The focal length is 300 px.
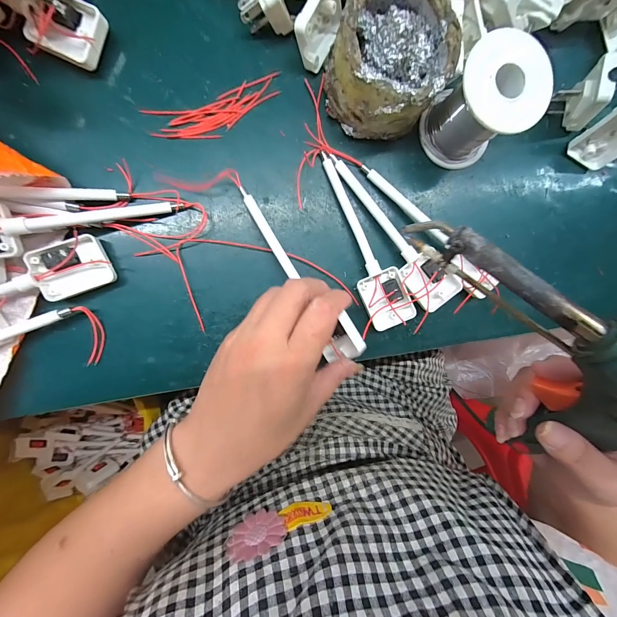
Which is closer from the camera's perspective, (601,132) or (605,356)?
(605,356)

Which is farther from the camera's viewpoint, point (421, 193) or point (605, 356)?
point (421, 193)

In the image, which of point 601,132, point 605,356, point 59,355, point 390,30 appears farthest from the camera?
point 601,132

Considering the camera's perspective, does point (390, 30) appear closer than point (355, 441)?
Yes

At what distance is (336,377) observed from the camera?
22.5 centimetres

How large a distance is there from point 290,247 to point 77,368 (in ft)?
0.643

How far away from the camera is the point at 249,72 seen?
0.819 feet

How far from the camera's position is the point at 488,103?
0.684 ft

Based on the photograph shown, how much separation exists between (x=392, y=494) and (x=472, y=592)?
6.7cm

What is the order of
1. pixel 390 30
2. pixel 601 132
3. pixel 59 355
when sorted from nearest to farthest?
1. pixel 390 30
2. pixel 59 355
3. pixel 601 132

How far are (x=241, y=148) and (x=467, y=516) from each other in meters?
0.329

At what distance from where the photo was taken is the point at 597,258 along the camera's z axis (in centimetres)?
29.8

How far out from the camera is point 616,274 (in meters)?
0.302

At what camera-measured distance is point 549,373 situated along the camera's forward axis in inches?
7.35

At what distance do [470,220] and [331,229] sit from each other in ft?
0.431

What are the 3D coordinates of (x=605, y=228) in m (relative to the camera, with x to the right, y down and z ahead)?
(0.293, -0.078, 0.295)

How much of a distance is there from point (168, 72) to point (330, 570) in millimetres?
365

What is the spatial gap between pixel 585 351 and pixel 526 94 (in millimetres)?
181

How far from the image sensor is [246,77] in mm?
249

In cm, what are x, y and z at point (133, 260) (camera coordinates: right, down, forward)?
(-14.1, -3.9, 24.8)

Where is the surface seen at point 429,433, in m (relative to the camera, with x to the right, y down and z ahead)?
(0.141, 0.146, 0.346)

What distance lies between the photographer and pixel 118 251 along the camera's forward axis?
0.247 meters

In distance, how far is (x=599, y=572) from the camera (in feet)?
0.629
